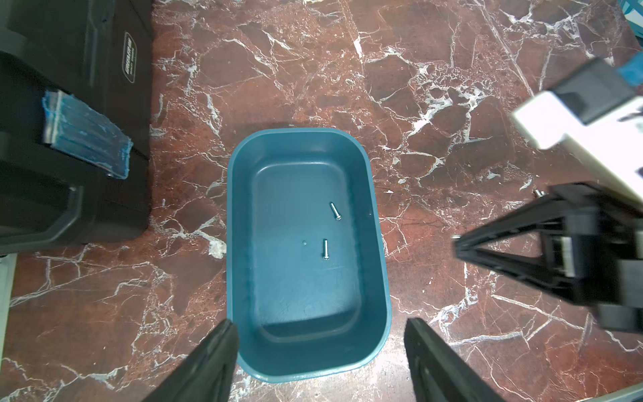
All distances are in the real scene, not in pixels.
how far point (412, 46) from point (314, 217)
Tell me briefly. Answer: The distance of point (412, 46) from point (314, 217) is about 34.8 centimetres.
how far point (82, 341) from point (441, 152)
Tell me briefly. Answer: The distance of point (82, 341) from point (441, 152) is about 52.5 centimetres.
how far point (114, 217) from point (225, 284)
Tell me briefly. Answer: The distance of point (114, 217) from point (225, 284) is about 13.3 centimetres.
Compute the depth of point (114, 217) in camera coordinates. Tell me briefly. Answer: By my estimate, point (114, 217) is 22.1 centimetres from the camera.
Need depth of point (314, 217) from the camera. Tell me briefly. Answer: Measured from the camera, point (314, 217) is 31.1 centimetres away.
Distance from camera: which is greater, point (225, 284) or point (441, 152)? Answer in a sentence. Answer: Of point (225, 284) and point (441, 152), the one farther from the camera is point (441, 152).
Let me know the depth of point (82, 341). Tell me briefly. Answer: Point (82, 341) lies at roughly 25.0 centimetres from the camera.
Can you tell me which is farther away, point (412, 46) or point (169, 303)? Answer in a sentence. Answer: Of point (412, 46) and point (169, 303), the one sitting further away is point (412, 46).
